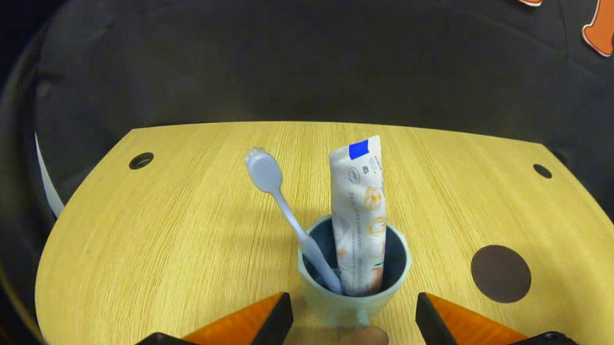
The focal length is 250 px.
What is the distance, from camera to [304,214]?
27.5 centimetres

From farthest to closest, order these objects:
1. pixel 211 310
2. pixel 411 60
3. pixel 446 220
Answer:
pixel 411 60
pixel 446 220
pixel 211 310

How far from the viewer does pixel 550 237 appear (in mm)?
209

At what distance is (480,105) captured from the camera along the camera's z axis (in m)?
0.384

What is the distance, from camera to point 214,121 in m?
0.456

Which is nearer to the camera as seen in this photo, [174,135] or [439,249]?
[439,249]

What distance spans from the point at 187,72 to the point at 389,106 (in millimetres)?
373

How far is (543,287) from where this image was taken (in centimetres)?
15.7

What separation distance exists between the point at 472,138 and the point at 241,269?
0.478 metres

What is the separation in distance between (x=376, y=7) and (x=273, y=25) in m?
0.158

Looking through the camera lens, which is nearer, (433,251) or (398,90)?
(433,251)

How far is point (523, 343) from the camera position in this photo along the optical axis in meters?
0.044

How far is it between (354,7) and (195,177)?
0.364 meters

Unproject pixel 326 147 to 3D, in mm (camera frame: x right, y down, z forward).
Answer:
(30, -44, 383)

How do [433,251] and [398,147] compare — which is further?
[398,147]

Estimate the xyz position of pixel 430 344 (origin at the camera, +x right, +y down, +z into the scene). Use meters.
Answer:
(0.059, 0.102, 0.087)

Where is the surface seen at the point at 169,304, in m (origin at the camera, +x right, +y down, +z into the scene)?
(-0.141, 0.136, 0.181)

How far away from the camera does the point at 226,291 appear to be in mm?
199

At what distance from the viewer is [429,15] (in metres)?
0.286

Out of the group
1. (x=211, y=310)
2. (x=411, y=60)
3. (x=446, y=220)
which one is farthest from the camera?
(x=411, y=60)

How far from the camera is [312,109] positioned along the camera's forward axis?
1.408 ft

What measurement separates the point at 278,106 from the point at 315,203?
23.0 cm

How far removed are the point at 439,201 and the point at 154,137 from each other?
0.517 m
